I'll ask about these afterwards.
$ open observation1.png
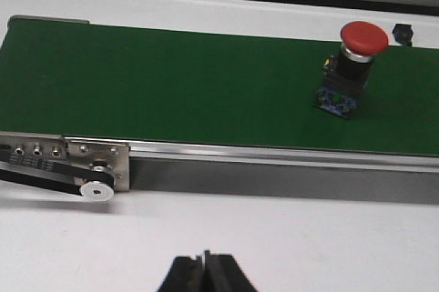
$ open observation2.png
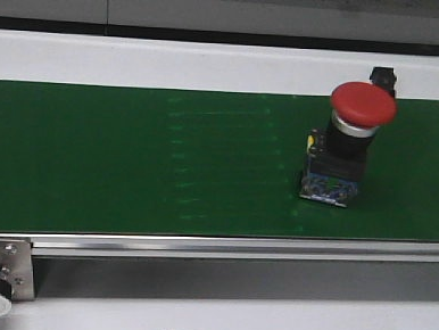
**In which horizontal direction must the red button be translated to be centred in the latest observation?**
left

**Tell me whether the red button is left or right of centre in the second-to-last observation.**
right

